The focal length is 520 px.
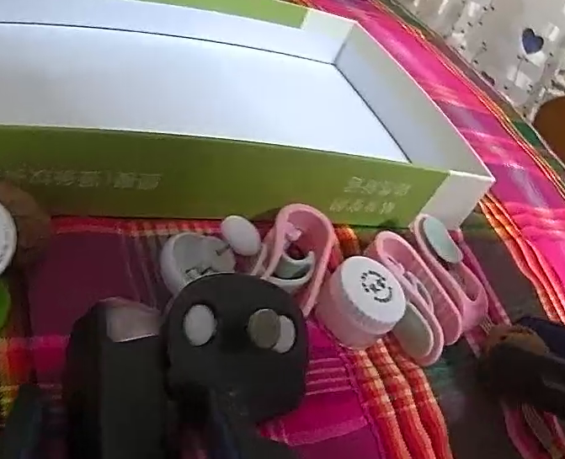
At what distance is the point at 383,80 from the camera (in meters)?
0.296

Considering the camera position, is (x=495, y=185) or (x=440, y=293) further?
(x=495, y=185)

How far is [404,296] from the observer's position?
180 mm

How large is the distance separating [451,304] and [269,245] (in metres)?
0.074

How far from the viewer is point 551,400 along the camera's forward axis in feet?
0.508

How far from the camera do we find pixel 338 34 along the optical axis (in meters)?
0.318

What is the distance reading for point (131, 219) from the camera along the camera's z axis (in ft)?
0.554

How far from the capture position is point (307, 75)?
1.003 feet

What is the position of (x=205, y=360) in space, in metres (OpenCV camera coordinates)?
(-0.018, 0.031, 0.121)

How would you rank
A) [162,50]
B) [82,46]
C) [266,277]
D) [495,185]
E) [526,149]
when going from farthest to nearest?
[526,149]
[495,185]
[162,50]
[82,46]
[266,277]

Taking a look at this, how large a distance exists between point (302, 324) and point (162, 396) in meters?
0.051

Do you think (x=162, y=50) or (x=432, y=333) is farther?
(x=162, y=50)

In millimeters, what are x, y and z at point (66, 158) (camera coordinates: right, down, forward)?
(-61, -21, 140)

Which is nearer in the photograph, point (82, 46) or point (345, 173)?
point (345, 173)

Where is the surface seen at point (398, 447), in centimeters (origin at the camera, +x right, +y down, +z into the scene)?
(4.0, 6.6, 15.2)

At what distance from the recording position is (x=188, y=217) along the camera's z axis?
17.9 cm

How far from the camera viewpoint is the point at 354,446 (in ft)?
0.476

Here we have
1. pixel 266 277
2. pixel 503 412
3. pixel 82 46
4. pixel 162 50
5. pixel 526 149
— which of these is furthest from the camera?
pixel 526 149

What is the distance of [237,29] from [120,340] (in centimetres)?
23.1

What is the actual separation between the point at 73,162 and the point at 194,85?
0.117 metres

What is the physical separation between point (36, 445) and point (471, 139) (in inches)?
13.62

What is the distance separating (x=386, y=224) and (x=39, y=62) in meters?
0.172

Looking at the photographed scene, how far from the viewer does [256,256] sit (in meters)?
0.159
